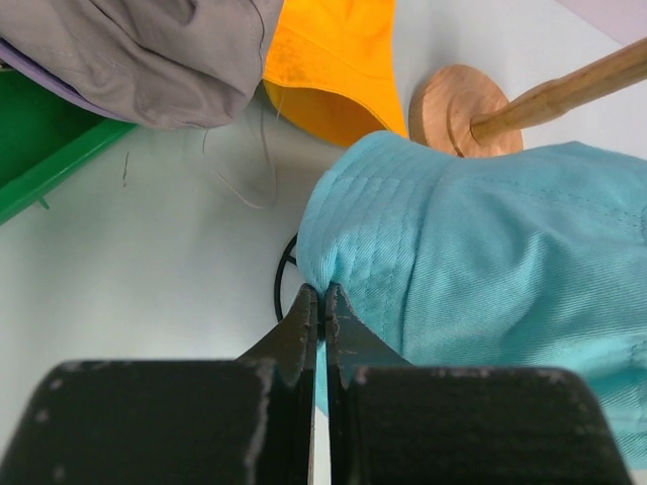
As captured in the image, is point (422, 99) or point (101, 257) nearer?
point (101, 257)

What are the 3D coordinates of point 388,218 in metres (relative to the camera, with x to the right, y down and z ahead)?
(0.025, -0.011, 0.161)

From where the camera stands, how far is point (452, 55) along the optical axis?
17.86 inches

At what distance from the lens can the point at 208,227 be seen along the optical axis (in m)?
0.296

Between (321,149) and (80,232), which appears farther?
(321,149)

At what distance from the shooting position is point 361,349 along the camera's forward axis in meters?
0.086

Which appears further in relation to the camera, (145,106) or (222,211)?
(222,211)

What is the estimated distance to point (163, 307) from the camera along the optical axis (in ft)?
0.898

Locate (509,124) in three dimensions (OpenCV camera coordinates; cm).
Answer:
(17.7, -11.7, 38.1)

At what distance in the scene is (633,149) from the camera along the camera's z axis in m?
0.629

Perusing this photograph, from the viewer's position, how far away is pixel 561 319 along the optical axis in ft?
0.471

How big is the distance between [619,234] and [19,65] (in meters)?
0.246

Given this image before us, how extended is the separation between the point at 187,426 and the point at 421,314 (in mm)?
135

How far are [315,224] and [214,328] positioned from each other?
17.0 cm

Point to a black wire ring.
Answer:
[284,280]

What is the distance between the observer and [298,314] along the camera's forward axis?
0.110m

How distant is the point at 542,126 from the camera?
51.9cm

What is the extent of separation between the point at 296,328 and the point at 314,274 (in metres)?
0.045
